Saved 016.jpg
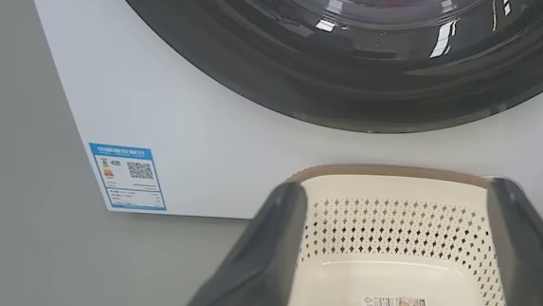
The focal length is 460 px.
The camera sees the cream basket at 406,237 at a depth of 589 mm.
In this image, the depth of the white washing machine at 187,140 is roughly 558 mm.
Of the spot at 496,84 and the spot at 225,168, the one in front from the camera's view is the spot at 496,84.
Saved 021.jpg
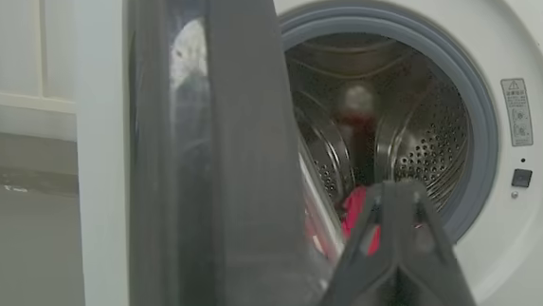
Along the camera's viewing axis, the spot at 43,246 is 1186 mm out.
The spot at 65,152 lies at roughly 1512 mm from the camera.
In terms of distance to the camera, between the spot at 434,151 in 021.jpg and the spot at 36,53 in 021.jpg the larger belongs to the spot at 36,53 in 021.jpg.
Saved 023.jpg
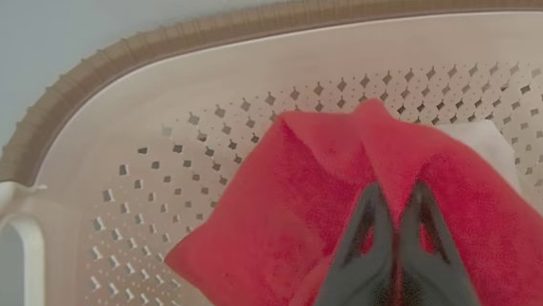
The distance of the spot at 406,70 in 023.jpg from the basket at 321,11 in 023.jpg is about 68 mm.
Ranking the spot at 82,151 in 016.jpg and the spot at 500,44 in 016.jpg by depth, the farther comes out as the spot at 82,151 in 016.jpg.
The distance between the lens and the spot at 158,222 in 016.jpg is 668 mm.
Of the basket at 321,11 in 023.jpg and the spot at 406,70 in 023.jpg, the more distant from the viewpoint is the spot at 406,70 in 023.jpg.
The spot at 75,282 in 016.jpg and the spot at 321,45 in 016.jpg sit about 410 mm from each other.
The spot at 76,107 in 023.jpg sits 229 mm from the camera.
